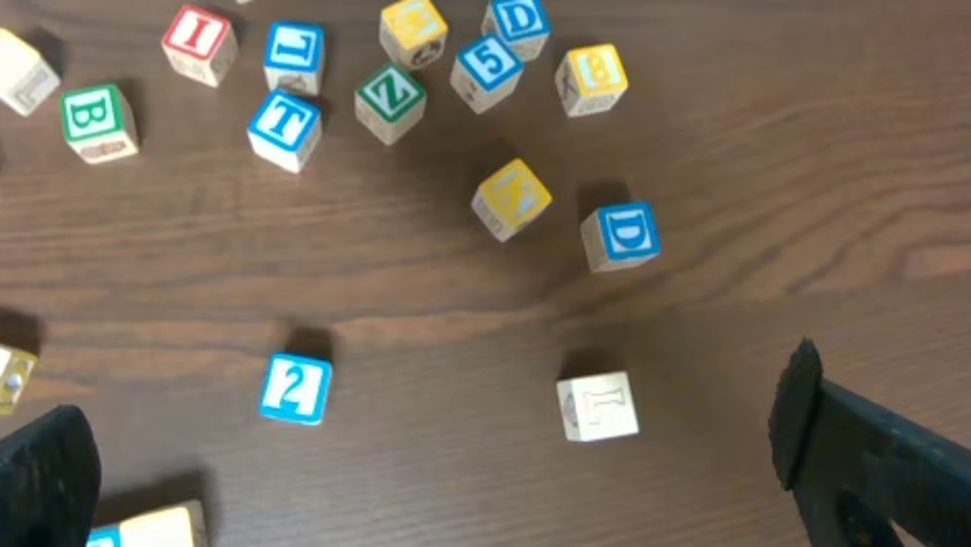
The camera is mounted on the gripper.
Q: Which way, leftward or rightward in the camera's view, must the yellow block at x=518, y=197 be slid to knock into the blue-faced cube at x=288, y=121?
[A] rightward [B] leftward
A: [B] leftward
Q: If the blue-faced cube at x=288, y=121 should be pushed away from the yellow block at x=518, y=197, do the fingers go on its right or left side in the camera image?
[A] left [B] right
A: [B] right
